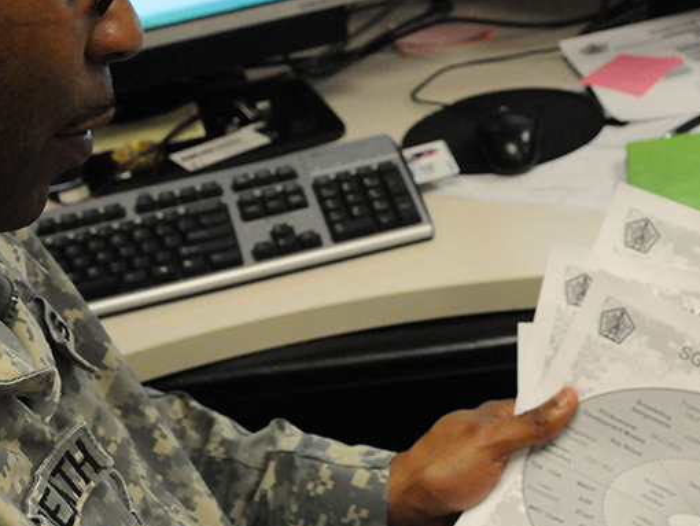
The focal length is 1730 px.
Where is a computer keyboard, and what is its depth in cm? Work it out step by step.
Position in the image: (236, 225)
Edges: (58, 258), (415, 190)
Apparent size = sqrt((415 - 58)^2 + (258 - 190)^2) = 363 px
Real size ≈ 36.4 cm
Depth = focal length * real size / apparent size = 1730 * 36.4 / 363 = 173.5 cm
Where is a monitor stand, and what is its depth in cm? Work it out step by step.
Position in the image: (218, 120)
Edges: (84, 166), (323, 100)
Apparent size = sqrt((323 - 84)^2 + (166 - 100)^2) = 248 px
Real size ≈ 28.4 cm
Depth = focal length * real size / apparent size = 1730 * 28.4 / 248 = 198.1 cm
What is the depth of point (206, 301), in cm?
168.4
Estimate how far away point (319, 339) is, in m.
1.665
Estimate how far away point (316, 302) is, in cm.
164.4
